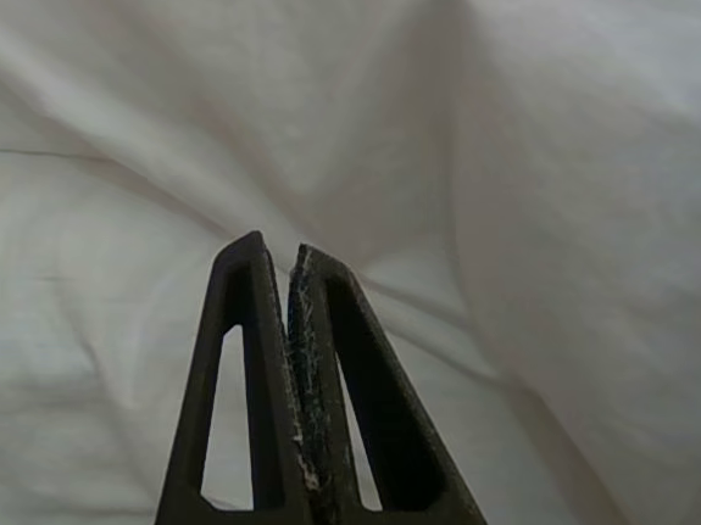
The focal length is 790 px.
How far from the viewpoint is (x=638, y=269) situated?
0.205 metres

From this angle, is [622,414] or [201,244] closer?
[622,414]

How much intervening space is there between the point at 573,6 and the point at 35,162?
20.7 cm

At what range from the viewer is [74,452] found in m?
0.276

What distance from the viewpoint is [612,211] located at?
0.201 metres

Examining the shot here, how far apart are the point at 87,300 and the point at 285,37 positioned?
0.373 ft

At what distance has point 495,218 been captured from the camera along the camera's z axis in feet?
0.723

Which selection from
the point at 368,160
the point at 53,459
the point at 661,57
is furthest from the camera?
the point at 53,459

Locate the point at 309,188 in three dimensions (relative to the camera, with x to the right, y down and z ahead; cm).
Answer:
(-1.3, -2.2, 24.0)

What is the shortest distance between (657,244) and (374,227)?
8.3cm

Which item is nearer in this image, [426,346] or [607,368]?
[607,368]

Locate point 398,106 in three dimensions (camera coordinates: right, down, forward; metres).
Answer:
(0.011, -0.041, 0.216)

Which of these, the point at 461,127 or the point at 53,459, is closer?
the point at 461,127

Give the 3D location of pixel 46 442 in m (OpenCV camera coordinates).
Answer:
(-0.112, 0.066, 0.274)

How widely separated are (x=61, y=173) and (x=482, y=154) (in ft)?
0.549

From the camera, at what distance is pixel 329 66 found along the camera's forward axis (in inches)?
8.91

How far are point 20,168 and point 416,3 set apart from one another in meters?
0.182

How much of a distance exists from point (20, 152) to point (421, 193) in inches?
6.56

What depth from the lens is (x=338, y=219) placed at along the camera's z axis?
24.9 centimetres

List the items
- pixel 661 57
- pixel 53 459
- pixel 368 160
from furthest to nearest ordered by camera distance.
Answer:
pixel 53 459
pixel 368 160
pixel 661 57

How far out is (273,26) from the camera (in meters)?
0.232

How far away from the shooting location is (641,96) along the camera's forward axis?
0.628ft

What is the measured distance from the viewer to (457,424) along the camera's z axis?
0.912ft
